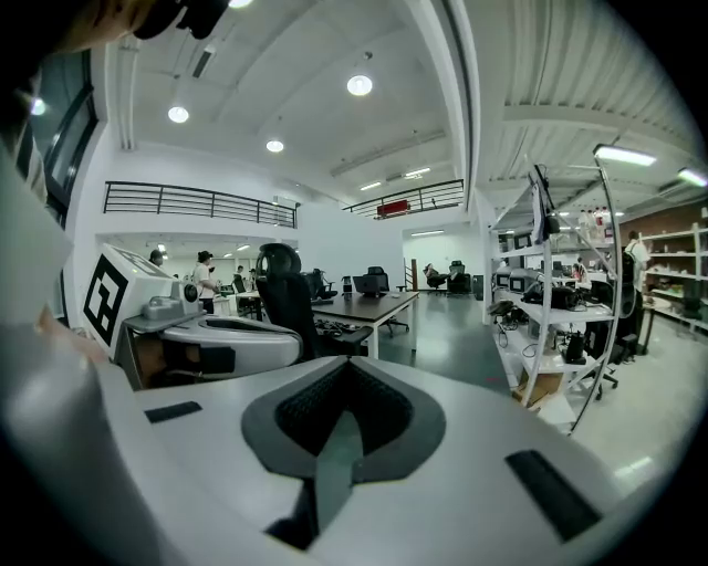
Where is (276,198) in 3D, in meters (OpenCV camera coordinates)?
(-2.975, -3.146, 6.095)

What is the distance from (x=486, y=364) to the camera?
1.40 meters

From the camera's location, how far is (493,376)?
1.18 meters

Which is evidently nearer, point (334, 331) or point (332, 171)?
point (334, 331)

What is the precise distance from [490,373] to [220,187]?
7.22m

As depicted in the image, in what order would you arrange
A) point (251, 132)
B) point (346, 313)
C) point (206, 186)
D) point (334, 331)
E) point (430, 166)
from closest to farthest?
point (346, 313)
point (334, 331)
point (206, 186)
point (251, 132)
point (430, 166)

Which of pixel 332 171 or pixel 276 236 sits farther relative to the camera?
pixel 332 171

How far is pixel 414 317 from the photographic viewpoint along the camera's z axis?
2027mm

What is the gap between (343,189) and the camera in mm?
8626

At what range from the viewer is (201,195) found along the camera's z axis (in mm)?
3665

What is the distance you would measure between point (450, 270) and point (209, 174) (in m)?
8.43

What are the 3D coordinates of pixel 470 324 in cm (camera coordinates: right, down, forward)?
(218.8, 87.5, 258.1)

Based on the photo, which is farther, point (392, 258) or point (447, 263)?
point (447, 263)

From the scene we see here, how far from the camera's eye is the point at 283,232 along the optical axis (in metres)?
5.95

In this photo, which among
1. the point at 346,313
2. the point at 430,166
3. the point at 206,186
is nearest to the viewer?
the point at 346,313

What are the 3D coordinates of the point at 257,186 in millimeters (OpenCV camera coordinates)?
(-3343, -3257, 5181)

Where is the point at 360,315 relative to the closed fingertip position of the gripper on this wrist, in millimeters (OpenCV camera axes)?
(81, 229, 1067)

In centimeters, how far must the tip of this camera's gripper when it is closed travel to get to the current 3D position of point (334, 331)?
276.6

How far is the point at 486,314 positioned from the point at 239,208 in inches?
269.85

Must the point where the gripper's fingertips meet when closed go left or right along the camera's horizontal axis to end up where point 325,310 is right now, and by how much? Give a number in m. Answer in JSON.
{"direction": "left", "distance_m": 0.196}

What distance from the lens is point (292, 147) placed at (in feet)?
18.14

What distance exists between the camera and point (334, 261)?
17.424ft

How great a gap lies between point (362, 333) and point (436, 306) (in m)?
3.84

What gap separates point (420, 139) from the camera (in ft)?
17.15

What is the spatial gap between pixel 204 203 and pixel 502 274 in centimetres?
671.0

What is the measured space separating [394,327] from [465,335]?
1.21 m

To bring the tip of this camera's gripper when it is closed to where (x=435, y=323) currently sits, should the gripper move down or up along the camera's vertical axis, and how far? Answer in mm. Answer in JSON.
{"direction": "down", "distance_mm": 842}
